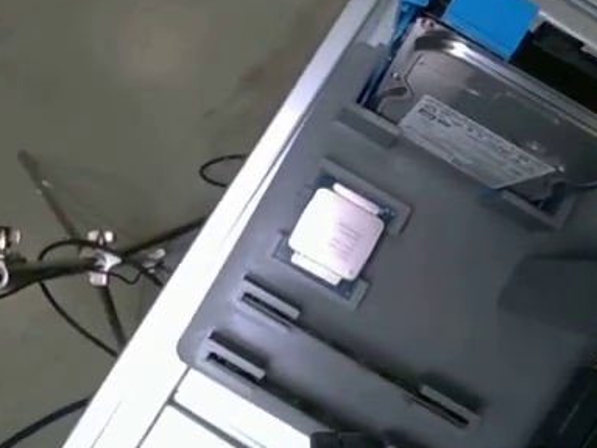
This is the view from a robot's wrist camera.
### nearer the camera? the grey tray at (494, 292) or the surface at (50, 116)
the grey tray at (494, 292)

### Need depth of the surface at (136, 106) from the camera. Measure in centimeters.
121.5 centimeters

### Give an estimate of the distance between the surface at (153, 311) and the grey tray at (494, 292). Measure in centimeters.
19.3 centimeters

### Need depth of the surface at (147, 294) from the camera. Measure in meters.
1.138 meters

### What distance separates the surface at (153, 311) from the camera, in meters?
0.350 meters

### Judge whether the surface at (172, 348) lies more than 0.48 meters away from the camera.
no

